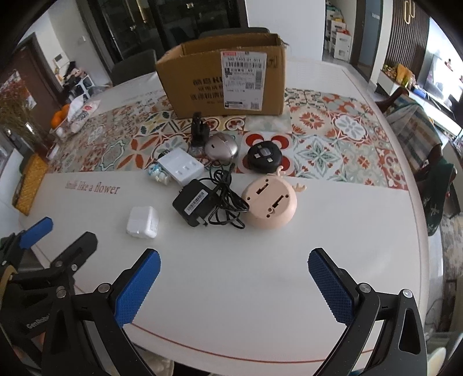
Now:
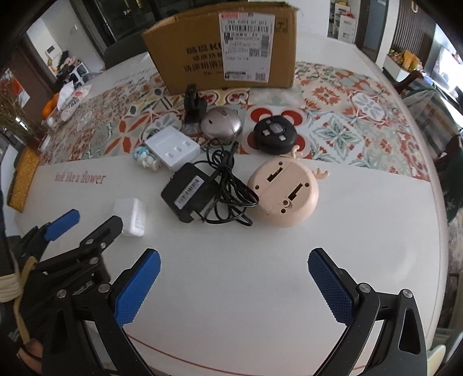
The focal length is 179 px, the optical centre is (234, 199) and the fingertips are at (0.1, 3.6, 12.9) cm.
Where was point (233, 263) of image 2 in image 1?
[230, 257]
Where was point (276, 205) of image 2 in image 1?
[262, 212]
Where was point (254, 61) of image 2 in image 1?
[250, 93]
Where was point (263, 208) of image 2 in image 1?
[252, 214]
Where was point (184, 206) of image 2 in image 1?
[192, 212]
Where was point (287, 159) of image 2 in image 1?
[272, 176]
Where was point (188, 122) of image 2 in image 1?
[194, 146]
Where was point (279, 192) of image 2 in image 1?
[265, 202]
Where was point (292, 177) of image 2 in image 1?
[276, 190]
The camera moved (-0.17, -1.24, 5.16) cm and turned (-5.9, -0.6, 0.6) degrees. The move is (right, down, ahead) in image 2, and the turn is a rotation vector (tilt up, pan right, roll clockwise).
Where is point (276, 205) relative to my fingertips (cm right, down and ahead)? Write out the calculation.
Match in image 1: (262, 212)
Lens distortion: small
With the camera's turn undone = (262, 212) rotated by (5.9, 0.6, -0.6) degrees = (264, 193)
Shift in x = 264 - 276 = -12 px
Pixels from centre = 264 - 234 = 30 px
Depth = (focal length * move right - pixels from centre * move ahead) / shift = (179 * (-0.17) - 30 * 5.16) / (-12) = (-30.43 - 154.8) / (-12) = -185.23 / (-12) = 15.4 cm
Right of the camera = (x - centre x) * depth / focal length = (276 - 234) * 15.4 / 179 = 3.6 cm
Down from the camera = (y - centre y) * depth / focal length = (205 - 199) * 15.4 / 179 = 0.5 cm
From the fingertips = (right, down, depth) - fingertips = (3.6, 0.5, 15.4) - (0.1, 3.6, 12.9) = (3.5, -3.1, 2.5) cm
Would the fingertips close on that exact spot? no
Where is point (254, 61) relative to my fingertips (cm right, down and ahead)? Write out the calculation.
Match in image 1: (250, 93)
Lens distortion: too large to triangulate
Depth ≈ 20.5 cm
Right of the camera ≈ 3.0 cm
Down from the camera ≈ -20.3 cm
From the fingertips = (right, down, depth) - fingertips = (3.0, -20.3, 20.5) - (0.1, 3.6, 12.9) = (2.9, -23.9, 7.6) cm
Would the fingertips close on that exact spot? no
